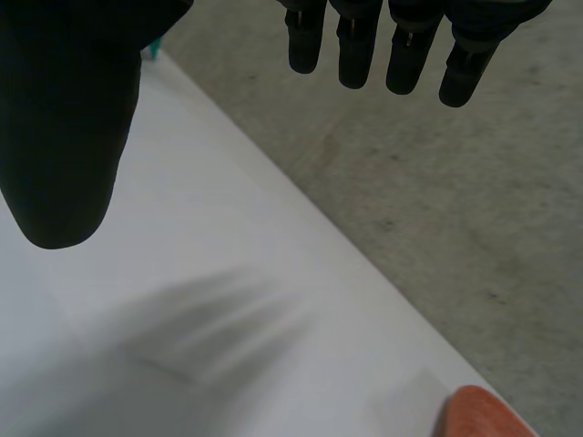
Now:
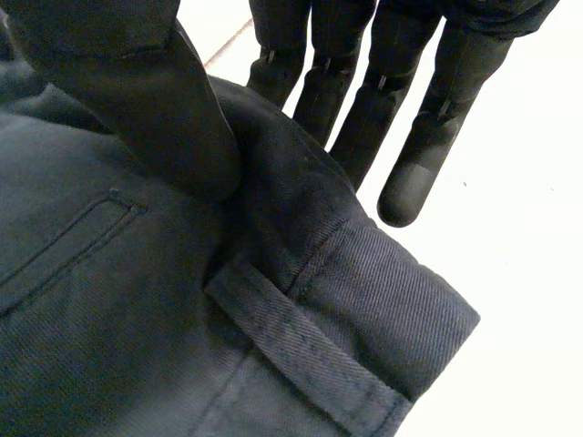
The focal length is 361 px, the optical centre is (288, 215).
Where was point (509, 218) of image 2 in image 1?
[533, 31]
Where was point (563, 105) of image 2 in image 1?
out of view
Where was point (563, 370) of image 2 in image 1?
out of view
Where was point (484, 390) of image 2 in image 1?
[530, 210]
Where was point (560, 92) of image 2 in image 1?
out of view
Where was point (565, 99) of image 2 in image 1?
out of view
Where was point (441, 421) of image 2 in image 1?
[492, 252]
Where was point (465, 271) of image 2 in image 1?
[493, 101]
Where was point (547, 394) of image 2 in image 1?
out of view
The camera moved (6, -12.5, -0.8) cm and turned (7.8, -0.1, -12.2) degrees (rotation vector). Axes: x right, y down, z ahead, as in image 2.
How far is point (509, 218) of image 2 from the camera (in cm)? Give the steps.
Match in image 1: (533, 31)
Lens distortion: small
With the camera's turn undone = (533, 31) rotated by (-7.8, 0.1, 12.2) degrees = (549, 141)
Parallax in y = 141 - 218 = -77 px
Pixels from centre = 141 - 215 = -74 px
Depth = (focal length × move down - pixels from centre × move ahead) / parallax = (361 × (-12.5) - (-74) × (-0.8)) / (-77) = (-4512.5 - 59.2) / (-77) = -4571.7 / (-77) = 59.4 cm
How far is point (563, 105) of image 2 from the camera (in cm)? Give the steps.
Match in image 1: out of view, so can't triangulate
Estimated depth ≈ 58.1 cm
